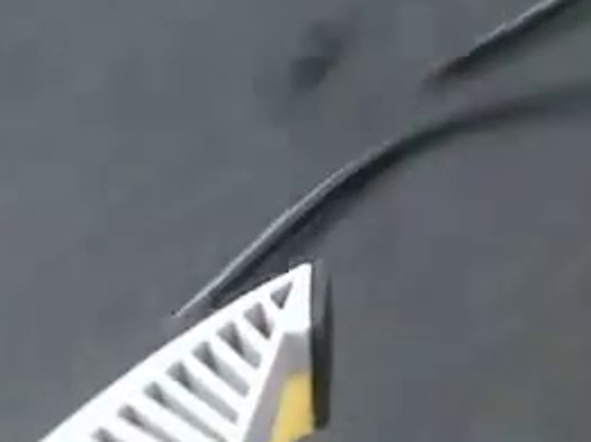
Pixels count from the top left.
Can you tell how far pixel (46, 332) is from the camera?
I'd say 0.234 m.

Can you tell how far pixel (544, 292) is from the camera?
I'd say 0.209 m.

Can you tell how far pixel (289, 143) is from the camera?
I'd say 0.238 m.

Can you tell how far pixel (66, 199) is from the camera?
I'd say 0.247 m.

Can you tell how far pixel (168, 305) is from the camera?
I'd say 0.229 m.

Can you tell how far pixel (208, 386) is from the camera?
I'd say 0.105 m.

